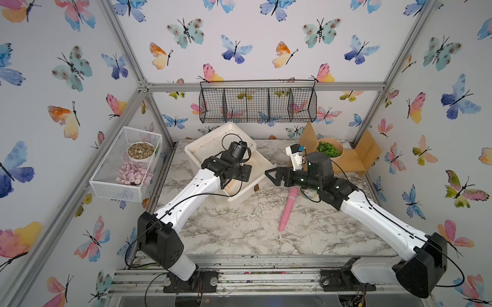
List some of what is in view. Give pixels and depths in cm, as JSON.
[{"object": "pink toy microphone", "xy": [294, 191], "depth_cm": 96.2}, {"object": "peach pot green plant", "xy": [331, 146], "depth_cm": 94.1}, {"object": "wooden shelf stand", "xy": [354, 158], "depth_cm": 106.5}, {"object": "white bowl of seeds", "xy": [142, 151], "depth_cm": 73.5}, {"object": "pink flower petals pile", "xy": [138, 174], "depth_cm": 64.5}]
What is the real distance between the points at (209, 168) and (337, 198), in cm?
36.9
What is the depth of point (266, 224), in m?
0.902
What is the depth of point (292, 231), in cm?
88.2
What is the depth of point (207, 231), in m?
0.883
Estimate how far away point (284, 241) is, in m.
0.857
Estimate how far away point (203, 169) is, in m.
0.544
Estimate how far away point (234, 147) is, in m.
0.617
